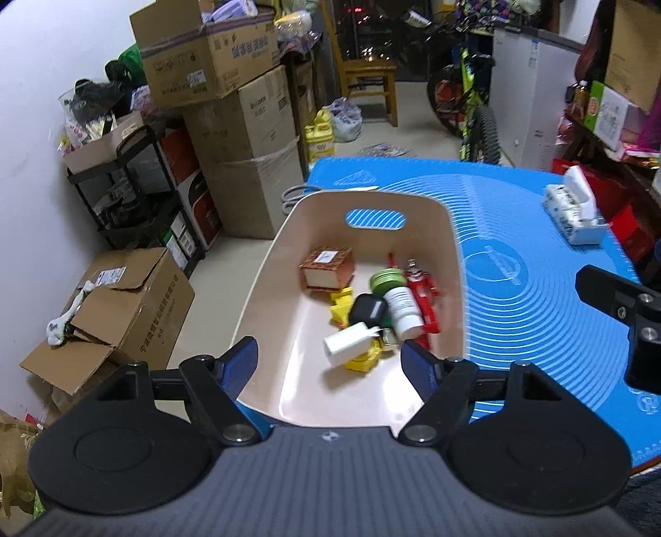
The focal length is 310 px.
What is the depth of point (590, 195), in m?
0.400
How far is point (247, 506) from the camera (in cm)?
3.8
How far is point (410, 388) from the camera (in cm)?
32.2
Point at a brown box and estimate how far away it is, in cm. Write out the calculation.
Pixel: (329, 273)
Opposite edges: (300, 270), (354, 270)
Size in the image = 354 - 300 = 54 px
Physical size ≈ 7.6 cm
Distance from the camera = focal length · physical size / size in the image = 310 · 7.6 / 54 = 43.6 cm
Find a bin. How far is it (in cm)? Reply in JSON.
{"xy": [265, 298], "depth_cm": 32.1}
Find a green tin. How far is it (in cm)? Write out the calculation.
Pixel: (386, 281)
Opposite edges: (370, 288), (403, 274)
Size in the image = √((403 - 370)² + (288 - 274)²) = 36 px
Physical size ≈ 4.6 cm
Distance from the camera = focal length · physical size / size in the image = 310 · 4.6 / 36 = 39.6 cm
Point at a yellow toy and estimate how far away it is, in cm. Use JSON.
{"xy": [341, 308], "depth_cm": 38.5}
